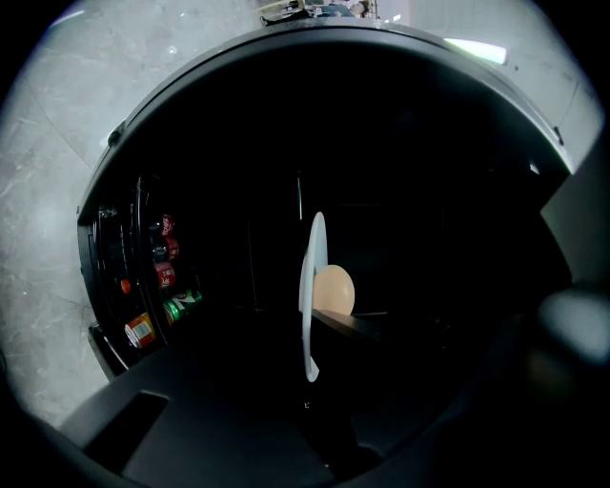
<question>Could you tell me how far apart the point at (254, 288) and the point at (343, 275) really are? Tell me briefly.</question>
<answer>Roughly 30.1cm in a straight line.</answer>
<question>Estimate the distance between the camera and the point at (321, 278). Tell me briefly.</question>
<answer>It's 12.6cm away.</answer>
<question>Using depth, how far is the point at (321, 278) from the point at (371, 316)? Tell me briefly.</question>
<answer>Somewhere around 29.2cm.</answer>
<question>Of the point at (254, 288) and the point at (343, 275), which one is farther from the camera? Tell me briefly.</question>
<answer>It's the point at (254, 288).</answer>
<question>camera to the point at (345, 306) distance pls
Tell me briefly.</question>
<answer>Depth: 12.1cm.</answer>
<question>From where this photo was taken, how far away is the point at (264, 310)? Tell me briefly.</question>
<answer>Roughly 36.4cm from the viewpoint.</answer>
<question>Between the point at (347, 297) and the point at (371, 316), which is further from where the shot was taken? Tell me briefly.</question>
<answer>The point at (371, 316), it's more distant.</answer>
